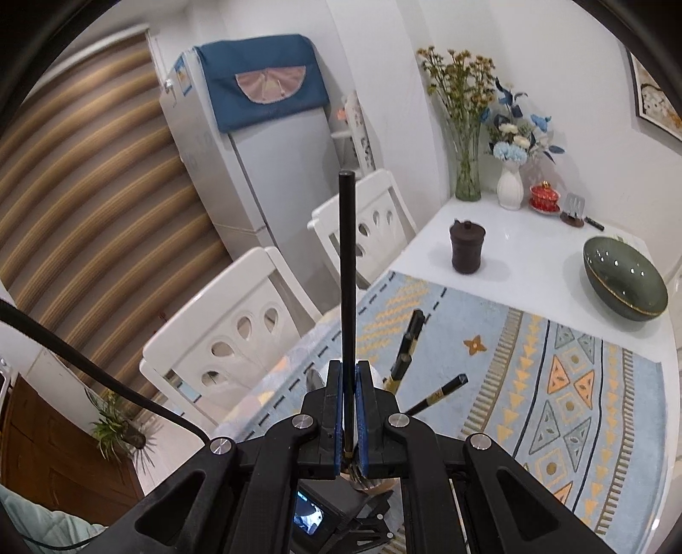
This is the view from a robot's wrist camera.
So how far away from us is point 510,310 in this picture? Tell me briefly.
Answer: The distance between the lens and point 510,310 is 17.0 in.
Is the separation between point 436,336 and the camera under 30 in?
Answer: yep
If you stretched a string from point 499,177 straight to point 532,180, how long would it be? Tell me briefly.
Answer: Taking depth into account, point 499,177 and point 532,180 are 4.9 in apart.
